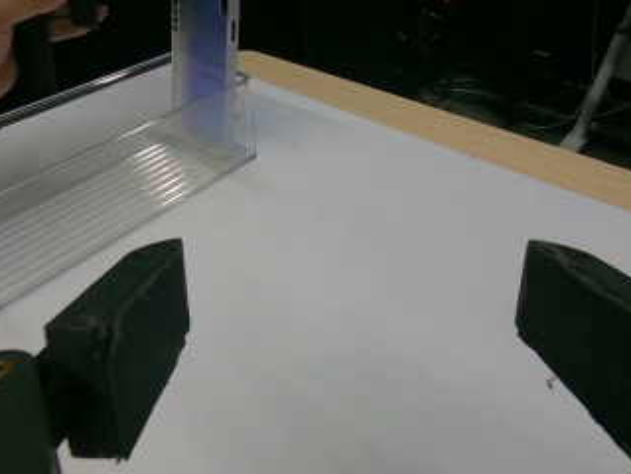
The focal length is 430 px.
- Depth to the case located at x=206, y=60, please. Roughly is fine.
- Around 35 centimeters.
- How far does the camera sit from the surface at x=103, y=401? Roughly is fine.
- I'd estimate 6 centimeters.
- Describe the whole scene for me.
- Two dark gripper jaws frame a mostly bare white surface with a light wood edge. At the upper left is a clear ribbed tray with a bluish-purple, phone-like object upright at one end, and part of a hand shows in the corner. The background beyond the table is dark, with some cables and a pale pole.
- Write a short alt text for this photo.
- A robot gripper's two dark jaws are open over a white tabletop, with a clear plastic tray at the upper left.
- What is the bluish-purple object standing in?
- It is standing in the end of a clear plastic tray.
- Is the surface at x=296, y=336 or the surface at x=81, y=413 the nearer one?
- The surface at x=81, y=413, I think.
- What depth does the camera see the surface at x=326, y=160 at? Roughly is fine.
- Roughly 38 centimeters from the viewpoint.
